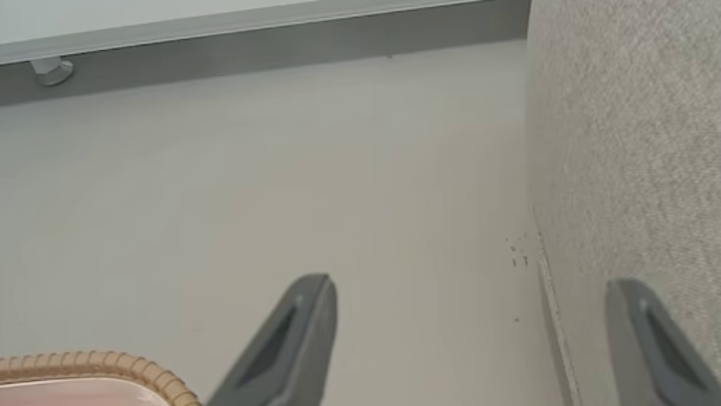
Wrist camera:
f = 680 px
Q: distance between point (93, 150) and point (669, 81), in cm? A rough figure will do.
Somewhere around 59 centimeters.
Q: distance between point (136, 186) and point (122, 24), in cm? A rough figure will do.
Somewhere around 15 centimeters.
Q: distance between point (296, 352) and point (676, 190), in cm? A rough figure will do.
Somewhere around 12 centimeters.
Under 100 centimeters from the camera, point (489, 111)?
Yes
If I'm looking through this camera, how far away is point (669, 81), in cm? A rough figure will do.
Roughly 18 centimeters from the viewpoint.
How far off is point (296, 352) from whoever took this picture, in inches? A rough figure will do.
Roughly 4 inches.
